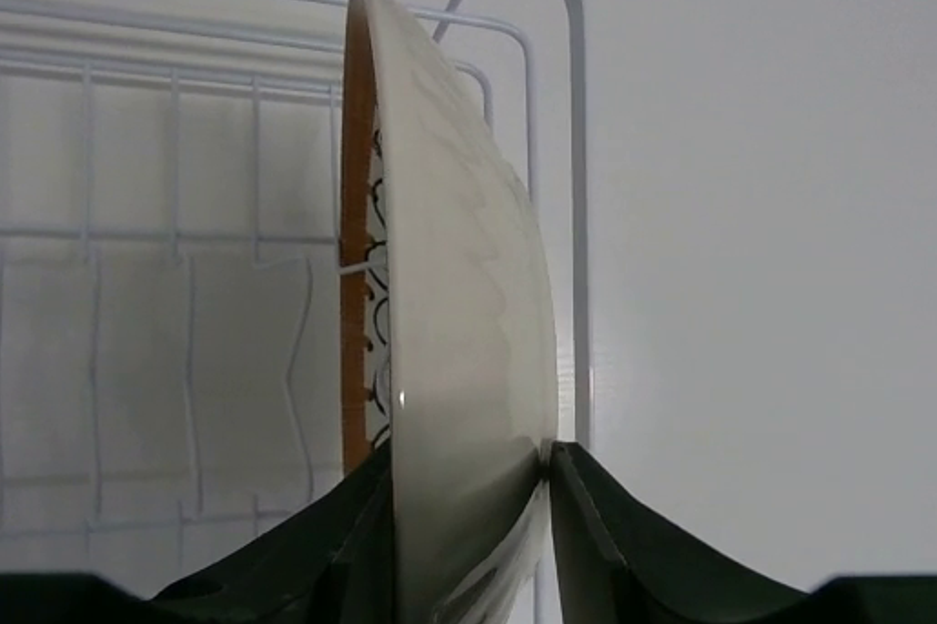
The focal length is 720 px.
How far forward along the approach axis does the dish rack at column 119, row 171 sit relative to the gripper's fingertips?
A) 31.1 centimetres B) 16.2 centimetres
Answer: B) 16.2 centimetres
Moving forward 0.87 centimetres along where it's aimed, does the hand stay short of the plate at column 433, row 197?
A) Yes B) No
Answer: A) Yes
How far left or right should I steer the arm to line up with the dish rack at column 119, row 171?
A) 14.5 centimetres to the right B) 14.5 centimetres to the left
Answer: B) 14.5 centimetres to the left
